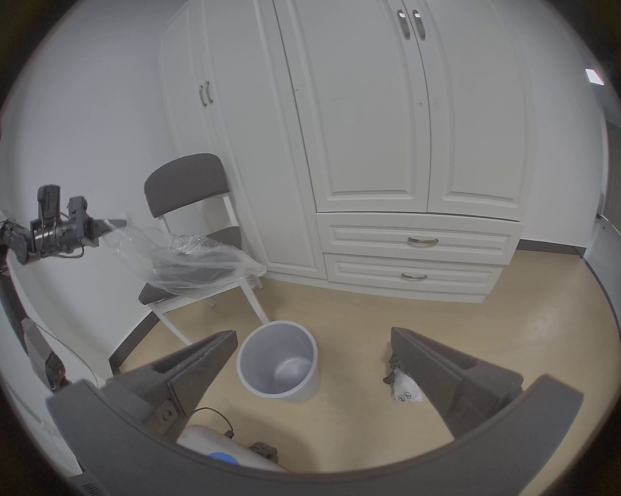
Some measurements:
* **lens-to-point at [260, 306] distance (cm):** 58.0
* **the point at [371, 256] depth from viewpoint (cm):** 66.5
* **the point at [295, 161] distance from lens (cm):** 56.2
